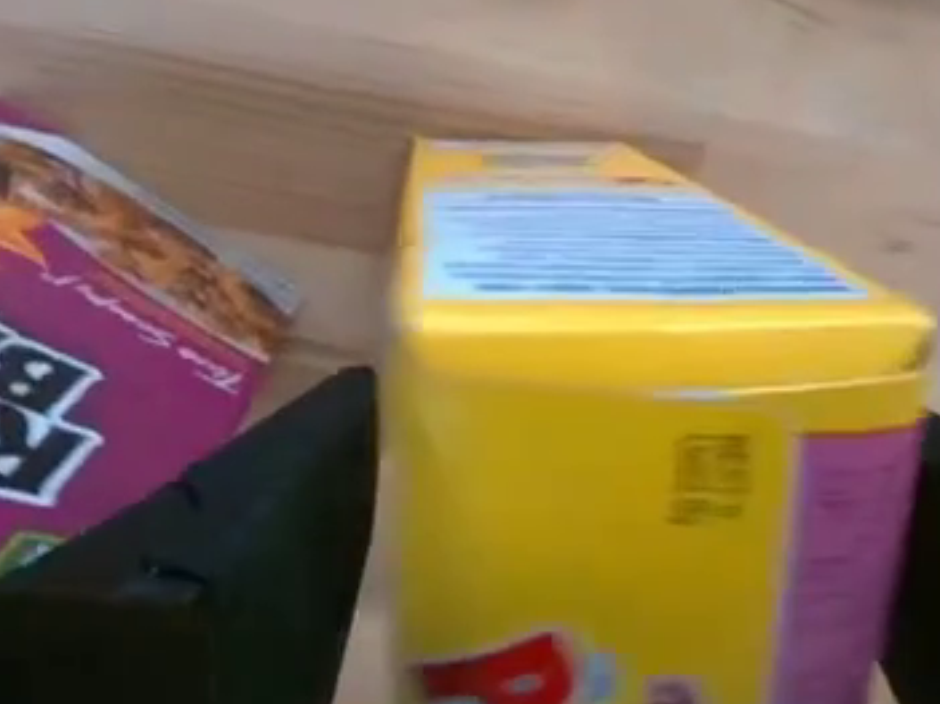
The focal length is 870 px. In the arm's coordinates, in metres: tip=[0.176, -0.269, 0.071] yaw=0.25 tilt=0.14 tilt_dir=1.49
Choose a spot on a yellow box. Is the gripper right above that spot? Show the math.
Yellow box: pixel (644, 448)
Where the gripper would land: (610, 407)
Gap right in the picture ≈ -0.003 m
Gap up in the picture ≈ 0.010 m, ignoring height (the point only appears below the landing spot because of the viewpoint)
Picture right, in the arm's axes = (cos(yaw), sin(yaw)) = (cos(0.25), sin(0.25)) = (0.969, 0.247)
Picture up, in the arm's axes = (-sin(yaw), cos(yaw)) = (-0.247, 0.969)
Move = gap right × picture right + gap up × picture up = -0.003 × (0.969, 0.247) + 0.010 × (-0.247, 0.969) = (-0.005, 0.009) m
Target = tip + move = (0.176, -0.269) + (-0.005, 0.009) = (0.171, -0.260) m
Distance to move = √((-0.005)² + 0.009²) = 0.010 m
Lined up (within 0.02 m)? 0.010 < 0.02, so yes
